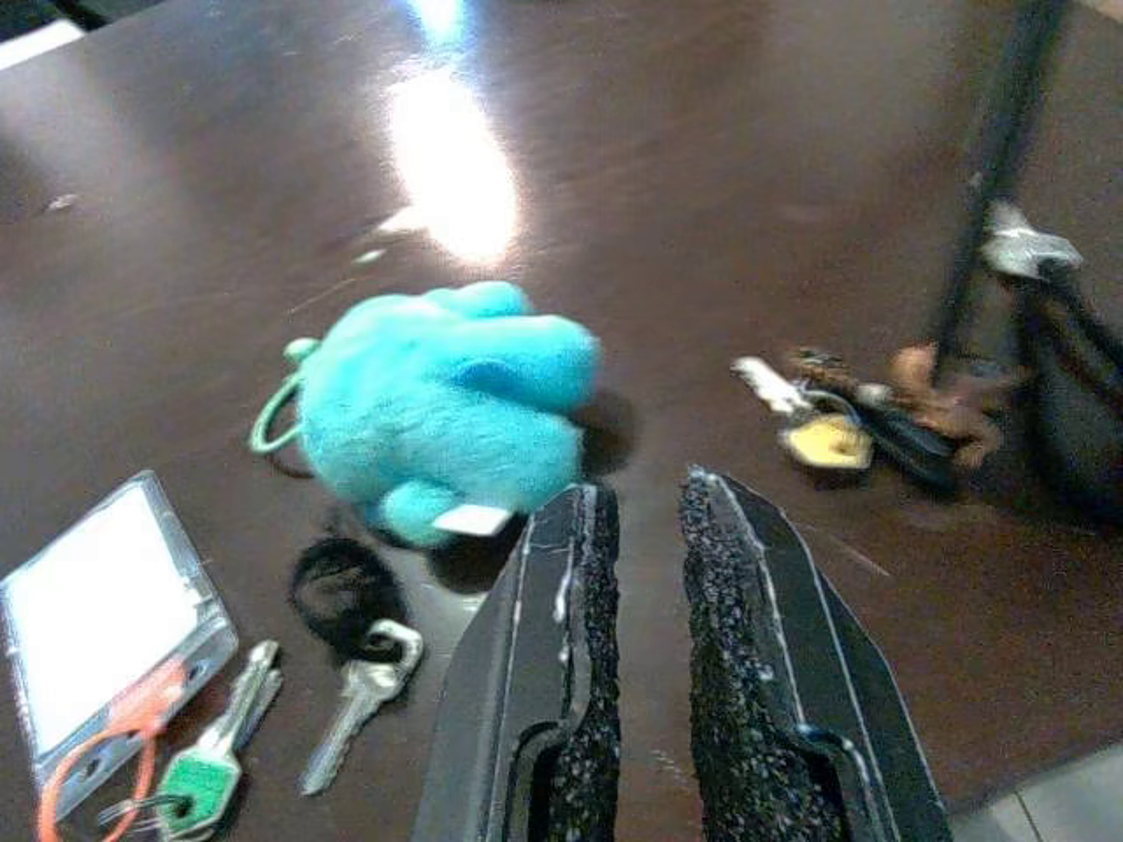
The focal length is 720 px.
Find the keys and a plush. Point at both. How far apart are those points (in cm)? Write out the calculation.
Keys: pixel (848, 421), depth ~ 20.2 cm
Plush: pixel (448, 409), depth ~ 19.7 cm
Offset in the image plane ~ 11.2 cm
Depth offset = 20.2 - 19.7 = 0.5 cm
Distance = sqrt(offset in the image plane**2 + depth offset**2) = sqrt(11.2**2 + 0.5**2) = 11.2 cm
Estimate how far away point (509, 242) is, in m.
0.30
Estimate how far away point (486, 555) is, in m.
0.21
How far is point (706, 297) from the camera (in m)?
0.26
